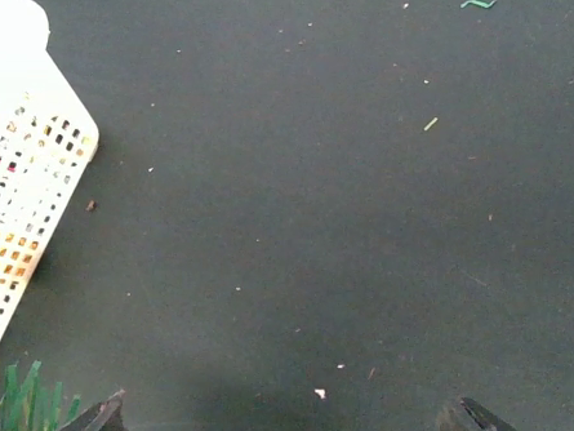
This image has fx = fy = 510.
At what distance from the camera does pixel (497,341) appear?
24.6 centimeters
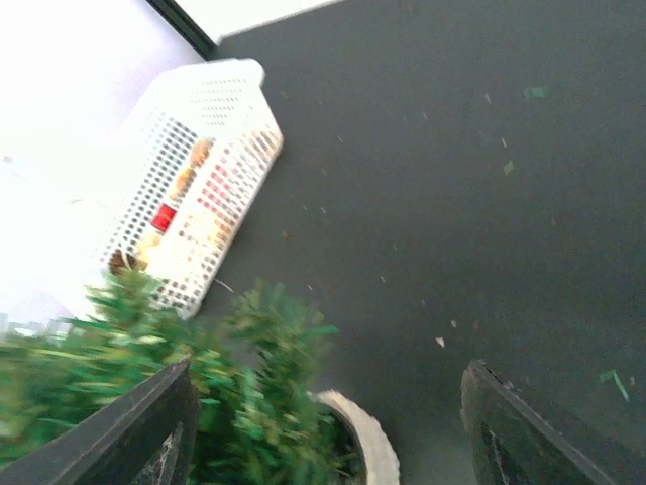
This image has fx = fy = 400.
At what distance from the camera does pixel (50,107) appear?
64.7 centimeters
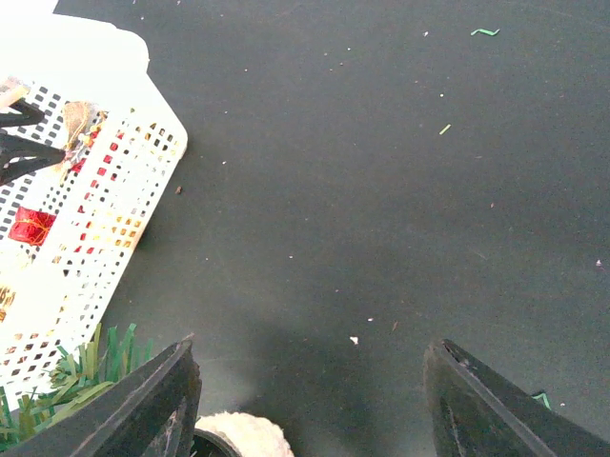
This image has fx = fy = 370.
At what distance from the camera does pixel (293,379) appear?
27.1 centimeters
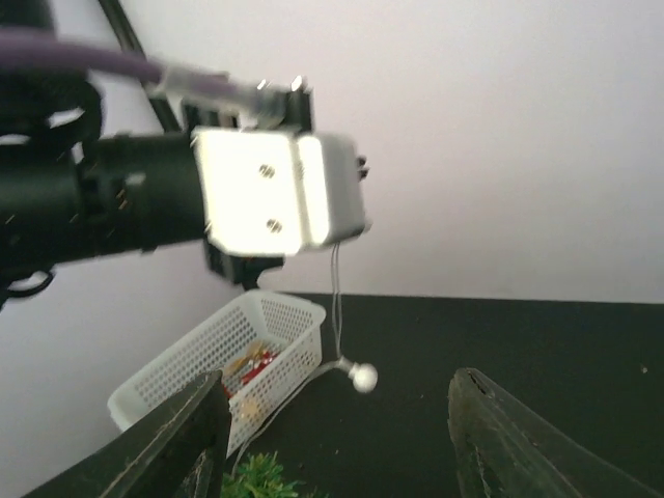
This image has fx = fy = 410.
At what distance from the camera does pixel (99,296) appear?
79.4 centimeters
